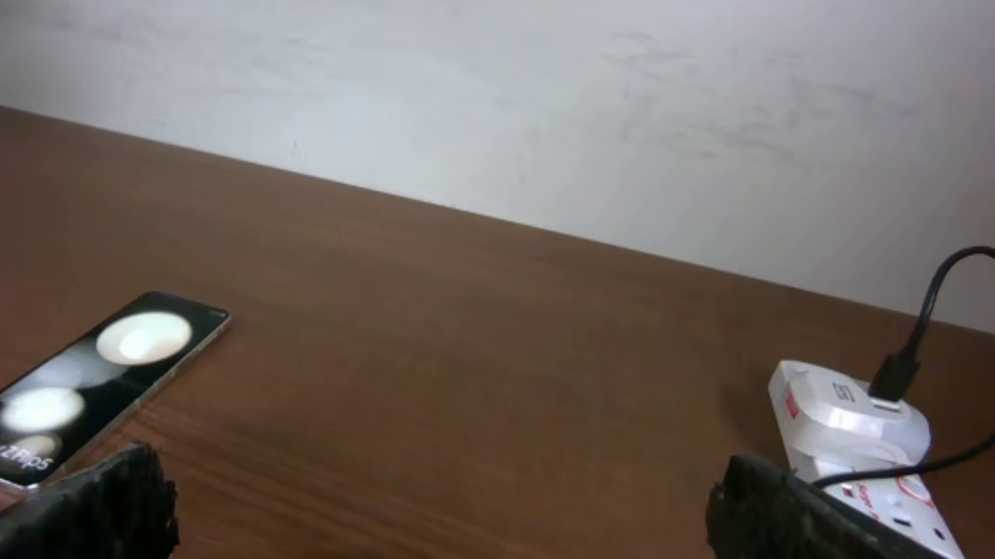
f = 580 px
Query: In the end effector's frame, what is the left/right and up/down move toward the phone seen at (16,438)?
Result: The alignment correction needed for the phone seen at (16,438) in gripper coordinates is 22.2 cm left and 13.3 cm down.
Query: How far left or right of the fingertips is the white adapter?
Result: With respect to the gripper tips, the lateral displacement of the white adapter is 22.0 cm right.
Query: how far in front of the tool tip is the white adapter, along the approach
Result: The white adapter lies ahead of the gripper tips, along the gripper axis, by 17.7 cm.
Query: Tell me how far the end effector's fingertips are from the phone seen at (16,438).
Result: The phone is located 30.4 cm from the end effector's fingertips.
